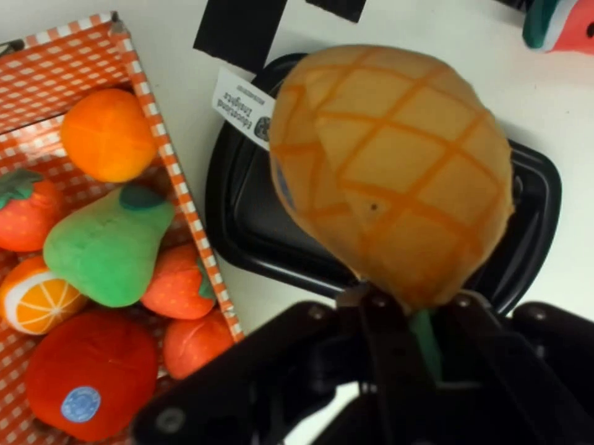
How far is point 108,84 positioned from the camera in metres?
0.283

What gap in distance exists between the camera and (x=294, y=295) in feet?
1.201

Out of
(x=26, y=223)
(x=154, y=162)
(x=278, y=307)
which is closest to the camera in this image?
(x=26, y=223)

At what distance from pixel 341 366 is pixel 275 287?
24.2cm

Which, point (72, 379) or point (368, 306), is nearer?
point (368, 306)

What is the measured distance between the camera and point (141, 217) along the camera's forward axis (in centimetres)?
28.8

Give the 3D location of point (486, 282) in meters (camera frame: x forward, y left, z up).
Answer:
(0.357, -0.150, -0.048)

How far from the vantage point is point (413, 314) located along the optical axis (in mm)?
127

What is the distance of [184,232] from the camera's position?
0.345m

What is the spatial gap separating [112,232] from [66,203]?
0.072 m

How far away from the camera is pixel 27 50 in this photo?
20.2cm

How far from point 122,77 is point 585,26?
28.8cm

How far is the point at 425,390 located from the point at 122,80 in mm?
266

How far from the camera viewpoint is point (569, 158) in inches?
13.83

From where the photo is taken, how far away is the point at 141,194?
0.995ft

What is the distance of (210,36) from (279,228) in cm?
14.6

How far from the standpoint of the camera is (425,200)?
0.411 feet

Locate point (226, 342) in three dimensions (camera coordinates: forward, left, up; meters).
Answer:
(0.314, 0.048, -0.083)

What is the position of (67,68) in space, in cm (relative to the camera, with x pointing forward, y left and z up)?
(23.8, 11.8, 8.0)

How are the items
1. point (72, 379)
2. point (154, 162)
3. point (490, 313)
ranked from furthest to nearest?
point (154, 162) > point (72, 379) > point (490, 313)

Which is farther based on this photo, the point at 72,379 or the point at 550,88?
the point at 550,88

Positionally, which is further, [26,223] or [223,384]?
[26,223]

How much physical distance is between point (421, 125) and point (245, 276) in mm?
253
